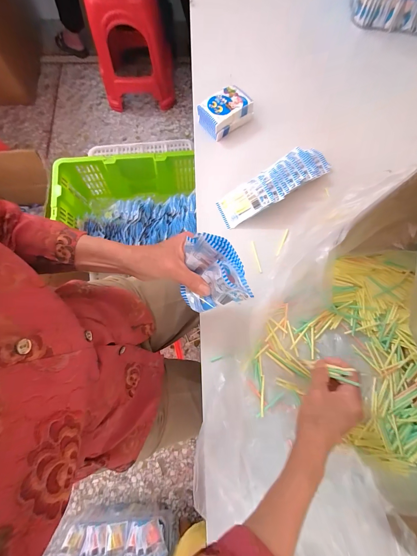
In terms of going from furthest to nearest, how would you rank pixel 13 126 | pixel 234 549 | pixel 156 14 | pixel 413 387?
pixel 13 126 > pixel 156 14 > pixel 413 387 > pixel 234 549

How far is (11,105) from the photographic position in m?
1.34

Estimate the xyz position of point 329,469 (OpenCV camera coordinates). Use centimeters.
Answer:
(17.3, 27.4, 34.6)

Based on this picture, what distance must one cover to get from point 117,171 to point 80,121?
2.781ft

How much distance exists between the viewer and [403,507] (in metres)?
0.32

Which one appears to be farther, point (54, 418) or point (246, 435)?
point (246, 435)

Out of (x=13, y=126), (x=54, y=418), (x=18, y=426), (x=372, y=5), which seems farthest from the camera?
(x=13, y=126)

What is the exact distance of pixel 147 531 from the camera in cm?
81.4

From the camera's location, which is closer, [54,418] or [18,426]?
[18,426]

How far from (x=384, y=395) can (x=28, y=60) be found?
6.104ft

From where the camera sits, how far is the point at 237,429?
38.6 cm

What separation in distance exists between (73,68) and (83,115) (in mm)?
373

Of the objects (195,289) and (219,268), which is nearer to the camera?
(219,268)

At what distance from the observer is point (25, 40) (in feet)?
3.60

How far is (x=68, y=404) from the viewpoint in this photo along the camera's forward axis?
245 mm

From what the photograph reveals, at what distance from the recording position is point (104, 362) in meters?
0.35

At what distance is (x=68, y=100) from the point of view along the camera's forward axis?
1358mm

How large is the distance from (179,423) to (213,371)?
0.19 meters

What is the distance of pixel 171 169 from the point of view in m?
0.80

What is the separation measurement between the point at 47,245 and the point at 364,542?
0.53 m

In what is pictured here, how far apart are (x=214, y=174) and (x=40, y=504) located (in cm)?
57.9

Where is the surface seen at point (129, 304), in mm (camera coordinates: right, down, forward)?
(-164, 55, 501)

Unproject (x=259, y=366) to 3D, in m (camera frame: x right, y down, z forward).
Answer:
(0.088, 0.154, 0.420)
